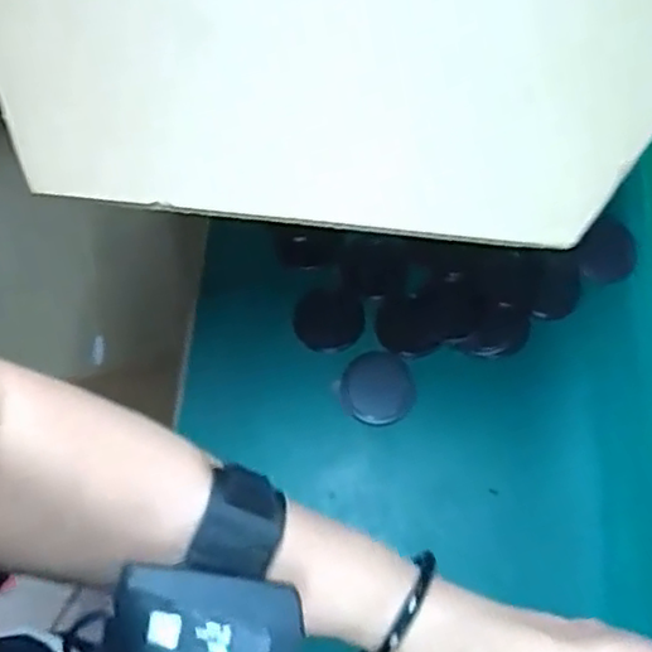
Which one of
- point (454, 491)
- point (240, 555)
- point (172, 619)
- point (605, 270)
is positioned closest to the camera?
point (172, 619)

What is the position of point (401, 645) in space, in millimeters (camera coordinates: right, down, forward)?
(33, 139, 349)

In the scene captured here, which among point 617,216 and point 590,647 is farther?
point 617,216

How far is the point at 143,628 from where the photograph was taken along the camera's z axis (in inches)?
11.67

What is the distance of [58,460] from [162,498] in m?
0.043

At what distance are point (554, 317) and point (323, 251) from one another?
0.581 feet

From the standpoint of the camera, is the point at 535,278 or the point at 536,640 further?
the point at 535,278

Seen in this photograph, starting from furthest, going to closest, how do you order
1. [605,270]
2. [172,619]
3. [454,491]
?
[605,270]
[454,491]
[172,619]

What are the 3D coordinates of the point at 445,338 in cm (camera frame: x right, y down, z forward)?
(8.7, 0.9, 58.4)

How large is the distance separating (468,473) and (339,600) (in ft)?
0.725

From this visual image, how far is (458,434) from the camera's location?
0.559 m

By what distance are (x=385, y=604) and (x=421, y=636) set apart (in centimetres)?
2.0

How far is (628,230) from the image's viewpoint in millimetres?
592

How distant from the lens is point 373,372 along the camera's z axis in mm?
583

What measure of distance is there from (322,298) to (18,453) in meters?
0.322

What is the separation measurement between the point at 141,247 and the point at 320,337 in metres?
0.745

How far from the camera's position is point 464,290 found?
0.592 meters

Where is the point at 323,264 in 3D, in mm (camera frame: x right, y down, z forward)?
(-2, -47, 603)

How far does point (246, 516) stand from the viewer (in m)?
0.336

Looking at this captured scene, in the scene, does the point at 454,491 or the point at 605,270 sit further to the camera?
the point at 605,270

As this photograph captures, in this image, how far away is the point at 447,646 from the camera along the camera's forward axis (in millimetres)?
344

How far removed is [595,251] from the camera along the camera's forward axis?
1.944 feet

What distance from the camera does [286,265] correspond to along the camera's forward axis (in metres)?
0.603
